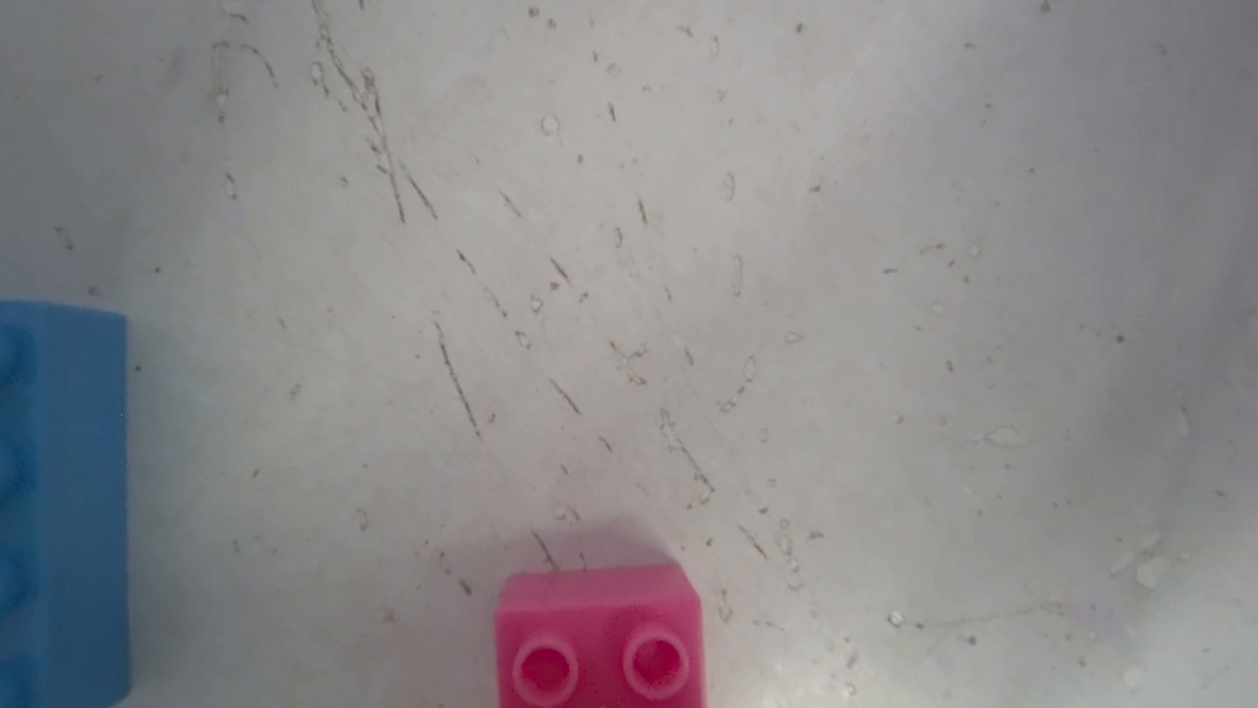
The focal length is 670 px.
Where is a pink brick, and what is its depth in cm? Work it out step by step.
Position in the image: (596, 635)
Edge pixels: (497, 662), (702, 653)
Size in pixels = sqrt((702 - 497)**2 + (662 - 653)**2) = 205 px
Real size ~ 3.1 cm
Distance = focal length * real size / size in pixels = 670 * 3.1 / 205 = 10.1 cm
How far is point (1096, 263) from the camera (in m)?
0.120
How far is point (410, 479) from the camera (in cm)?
11.9
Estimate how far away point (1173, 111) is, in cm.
11.9
